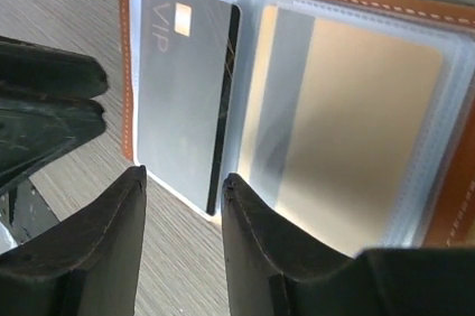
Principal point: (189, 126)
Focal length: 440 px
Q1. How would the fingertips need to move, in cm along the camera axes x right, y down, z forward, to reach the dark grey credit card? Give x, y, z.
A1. 0.3, -5.3, 1.2

